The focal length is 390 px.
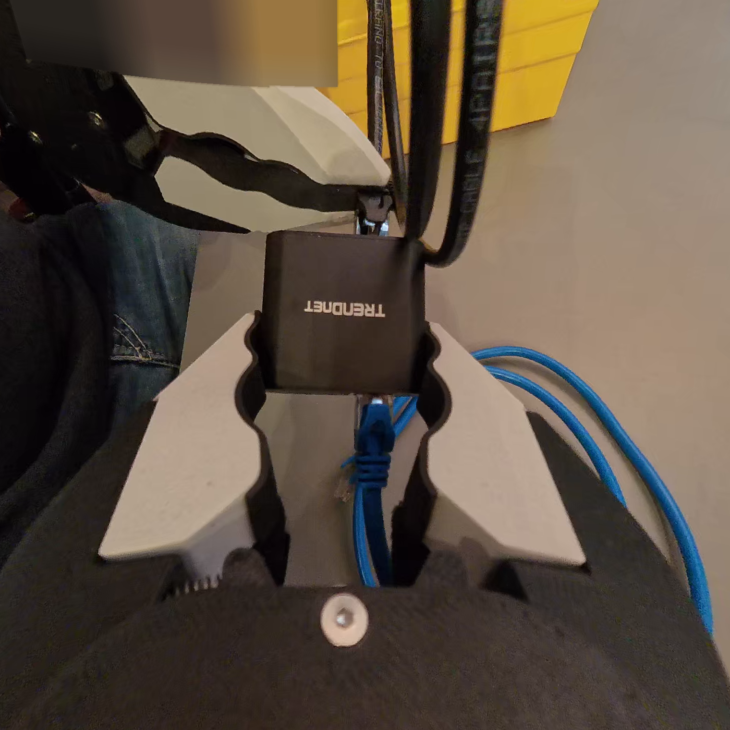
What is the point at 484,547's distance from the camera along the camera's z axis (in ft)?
0.215

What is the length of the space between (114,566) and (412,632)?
4.5 centimetres

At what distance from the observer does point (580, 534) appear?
0.067 metres

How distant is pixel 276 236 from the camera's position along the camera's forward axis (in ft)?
0.396

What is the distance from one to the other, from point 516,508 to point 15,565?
8.1 cm

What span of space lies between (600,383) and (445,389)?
17.0 centimetres

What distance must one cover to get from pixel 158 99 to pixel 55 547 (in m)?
0.130

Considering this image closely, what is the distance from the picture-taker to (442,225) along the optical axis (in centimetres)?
30.3

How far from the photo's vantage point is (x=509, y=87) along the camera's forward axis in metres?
0.314

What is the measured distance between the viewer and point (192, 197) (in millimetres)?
152

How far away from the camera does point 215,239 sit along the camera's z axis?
343 mm

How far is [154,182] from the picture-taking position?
15.1 cm

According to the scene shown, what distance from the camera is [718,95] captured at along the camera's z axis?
330mm

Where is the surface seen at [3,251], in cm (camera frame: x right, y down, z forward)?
(-23.7, -7.5, 23.7)

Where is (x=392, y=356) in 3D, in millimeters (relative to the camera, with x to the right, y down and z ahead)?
(8, -3, 118)

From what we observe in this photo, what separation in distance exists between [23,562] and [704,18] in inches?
24.76

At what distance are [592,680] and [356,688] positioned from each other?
0.090 ft

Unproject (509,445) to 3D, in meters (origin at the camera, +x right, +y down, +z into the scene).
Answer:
(0.030, 0.016, 0.083)
